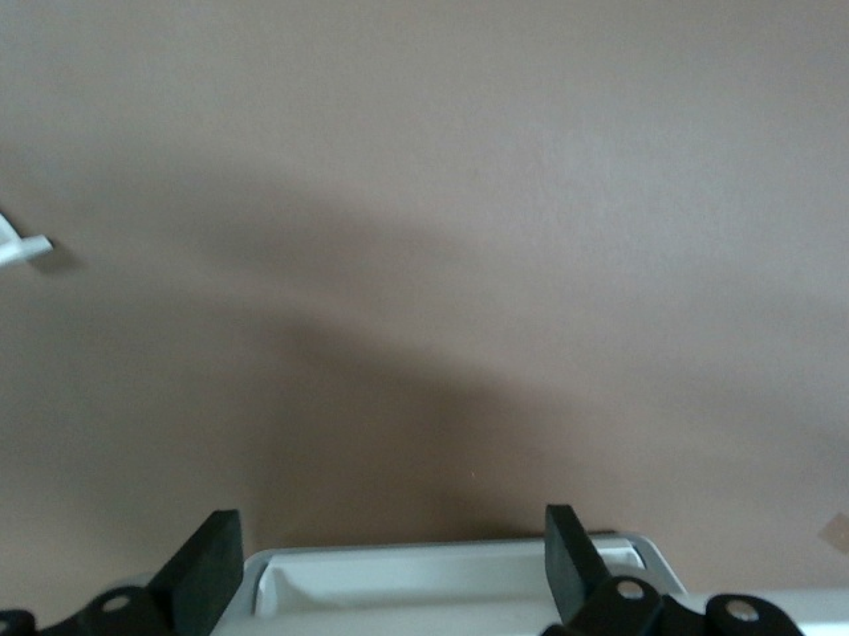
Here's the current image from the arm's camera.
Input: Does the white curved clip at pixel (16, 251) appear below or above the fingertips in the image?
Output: above
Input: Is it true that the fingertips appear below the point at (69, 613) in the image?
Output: no
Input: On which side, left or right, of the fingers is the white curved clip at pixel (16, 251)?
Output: left
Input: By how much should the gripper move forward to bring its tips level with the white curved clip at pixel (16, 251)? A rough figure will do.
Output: 14 cm
